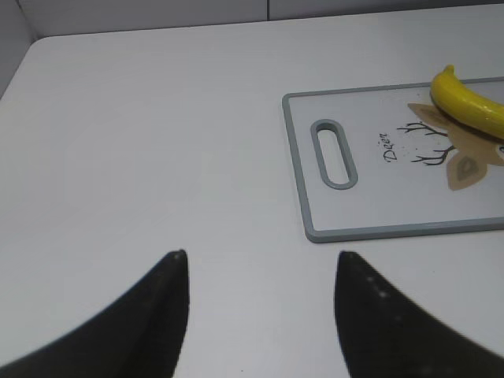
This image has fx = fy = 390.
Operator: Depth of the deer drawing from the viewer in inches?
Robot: 17.4 in
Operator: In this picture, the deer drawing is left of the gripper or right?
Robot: Right
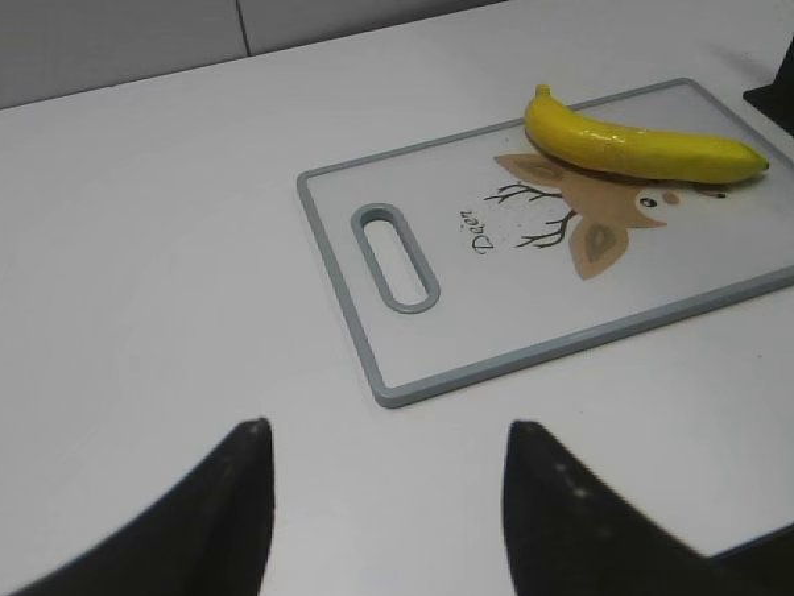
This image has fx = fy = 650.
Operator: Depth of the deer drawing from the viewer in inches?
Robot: 18.9 in
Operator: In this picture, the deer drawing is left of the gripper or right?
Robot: Right
